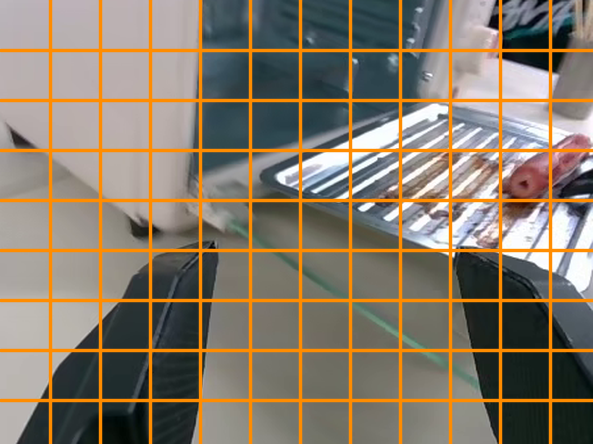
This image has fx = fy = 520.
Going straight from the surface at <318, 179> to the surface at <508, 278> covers nineteen centimetres.
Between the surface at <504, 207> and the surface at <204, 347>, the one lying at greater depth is the surface at <504, 207>.
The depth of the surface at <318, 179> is twenty-seven centimetres.
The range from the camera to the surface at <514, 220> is twenty-eight centimetres.
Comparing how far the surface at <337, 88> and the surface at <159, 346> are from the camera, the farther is the surface at <337, 88>.
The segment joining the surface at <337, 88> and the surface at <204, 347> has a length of forty-five centimetres.
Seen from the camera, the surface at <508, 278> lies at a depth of eight centimetres.
